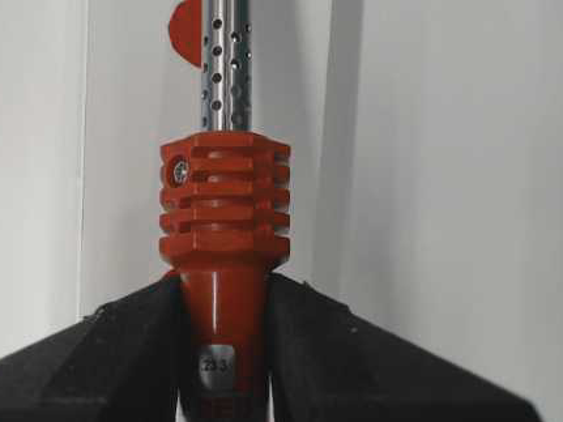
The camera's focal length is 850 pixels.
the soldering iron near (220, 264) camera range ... 14.8 centimeters
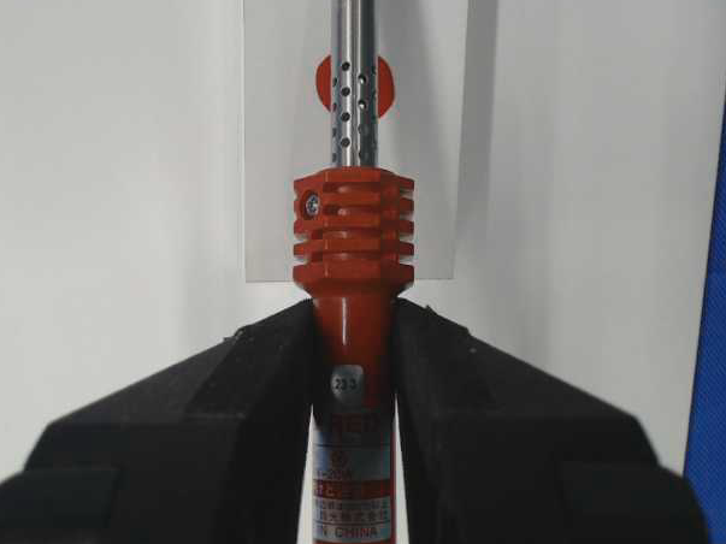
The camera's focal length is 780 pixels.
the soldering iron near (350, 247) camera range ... 14.6 centimeters
